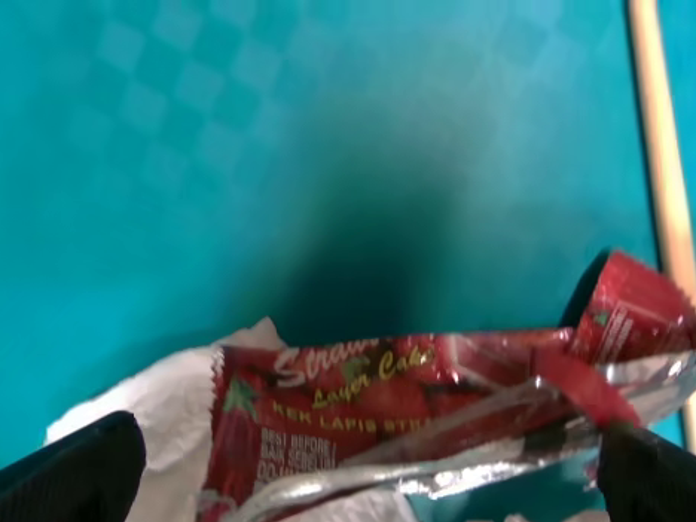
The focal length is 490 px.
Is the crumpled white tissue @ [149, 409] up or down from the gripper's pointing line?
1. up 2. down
2
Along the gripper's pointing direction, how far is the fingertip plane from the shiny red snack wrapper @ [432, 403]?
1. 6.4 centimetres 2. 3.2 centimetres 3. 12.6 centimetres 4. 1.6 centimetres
2
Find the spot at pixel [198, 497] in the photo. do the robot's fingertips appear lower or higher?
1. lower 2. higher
2
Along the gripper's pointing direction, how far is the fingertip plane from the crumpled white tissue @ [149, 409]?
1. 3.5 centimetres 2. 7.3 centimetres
1
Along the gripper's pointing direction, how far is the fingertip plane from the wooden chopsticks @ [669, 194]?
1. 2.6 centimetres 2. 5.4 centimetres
2
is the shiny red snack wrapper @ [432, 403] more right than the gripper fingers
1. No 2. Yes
2
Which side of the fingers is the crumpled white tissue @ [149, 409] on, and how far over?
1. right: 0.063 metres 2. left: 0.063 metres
2
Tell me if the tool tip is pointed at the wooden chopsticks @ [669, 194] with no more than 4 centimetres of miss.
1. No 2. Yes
1
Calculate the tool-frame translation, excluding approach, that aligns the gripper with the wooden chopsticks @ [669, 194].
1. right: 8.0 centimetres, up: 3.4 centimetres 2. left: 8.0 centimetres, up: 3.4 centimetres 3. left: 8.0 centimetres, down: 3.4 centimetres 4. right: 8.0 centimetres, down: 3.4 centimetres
1
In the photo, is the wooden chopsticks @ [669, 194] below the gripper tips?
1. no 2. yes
1
